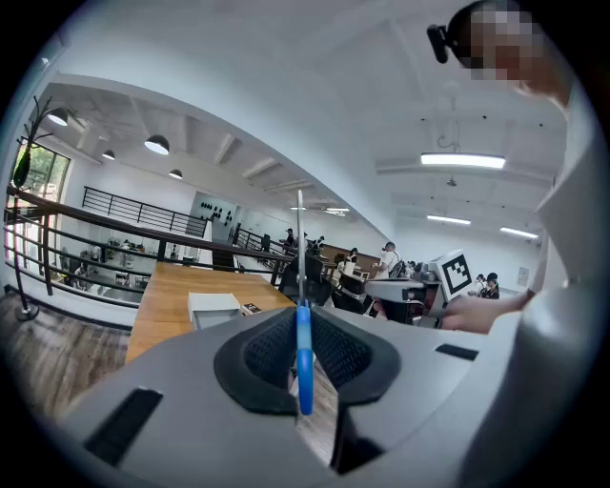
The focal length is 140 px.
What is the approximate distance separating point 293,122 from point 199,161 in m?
5.10

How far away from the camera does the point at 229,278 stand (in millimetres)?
1162

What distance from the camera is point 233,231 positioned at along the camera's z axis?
21.560ft

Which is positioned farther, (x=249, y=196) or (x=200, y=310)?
(x=249, y=196)

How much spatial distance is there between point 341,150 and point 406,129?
1288 mm

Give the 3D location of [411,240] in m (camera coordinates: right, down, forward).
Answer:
(4.098, 0.014, 4.735)

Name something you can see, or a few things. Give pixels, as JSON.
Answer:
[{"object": "scissors", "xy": [303, 368]}]

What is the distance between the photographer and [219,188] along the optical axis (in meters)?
5.34

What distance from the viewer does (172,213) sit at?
433.5cm

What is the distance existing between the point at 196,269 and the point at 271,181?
5.65m

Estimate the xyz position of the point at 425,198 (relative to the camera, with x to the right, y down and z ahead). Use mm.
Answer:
(3838, -1314, 3638)

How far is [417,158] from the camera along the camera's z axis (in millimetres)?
2403

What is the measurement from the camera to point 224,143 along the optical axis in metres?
3.69

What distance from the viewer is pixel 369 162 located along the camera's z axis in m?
3.05

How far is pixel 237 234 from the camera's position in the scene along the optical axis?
6.35m

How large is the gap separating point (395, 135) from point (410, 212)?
3627mm

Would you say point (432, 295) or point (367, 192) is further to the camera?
point (367, 192)

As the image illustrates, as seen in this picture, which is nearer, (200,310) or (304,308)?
(304,308)
